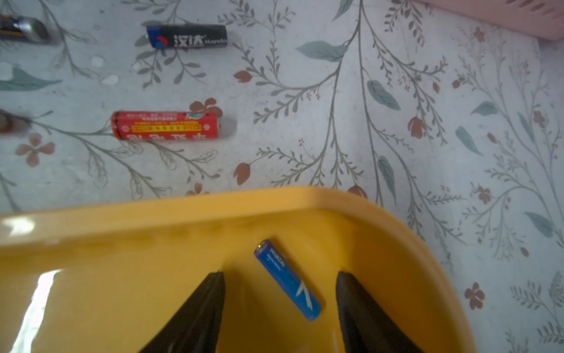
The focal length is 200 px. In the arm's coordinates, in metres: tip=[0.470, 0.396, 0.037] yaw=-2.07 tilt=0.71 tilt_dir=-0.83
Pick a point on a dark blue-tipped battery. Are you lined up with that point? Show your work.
Dark blue-tipped battery: pixel (267, 254)
Spot straight below the gripper: (278, 282)
Error right in the picture ≈ -0.006 m
Error up in the picture ≈ 0.013 m
Picture right, in the arm's axes = (cos(yaw), sin(yaw)) = (cos(-2.07), sin(-2.07)) = (-0.479, -0.878)
Picture up, in the arm's axes = (-sin(yaw), cos(yaw)) = (0.878, -0.479)
Move = error right · picture right + error up · picture up = -0.006 · (-0.479, -0.878) + 0.013 · (0.878, -0.479) = (0.014, -0.001) m
Goal = tip + move = (0.470, 0.396) + (0.014, -0.001) = (0.484, 0.395) m
Length of the move = √(0.014² + (-0.001)²) = 0.014 m
Lined up (within 0.02 m)? 0.014 < 0.02, so yes
